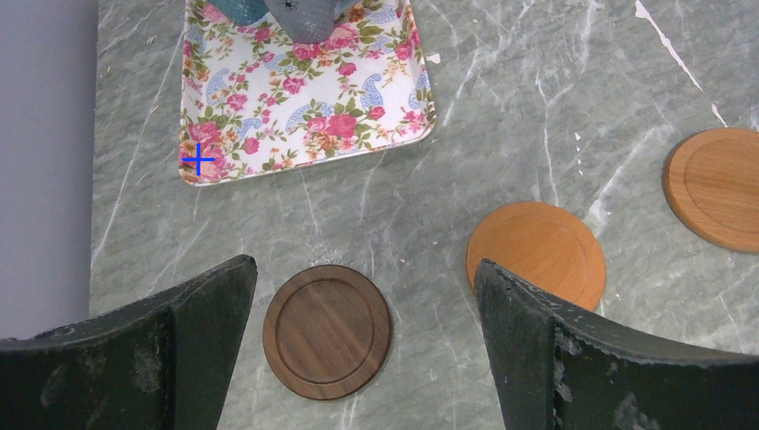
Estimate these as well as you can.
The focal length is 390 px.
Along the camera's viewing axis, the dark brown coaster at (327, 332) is 0.26 meters out.
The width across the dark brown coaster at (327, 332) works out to 0.09 meters.
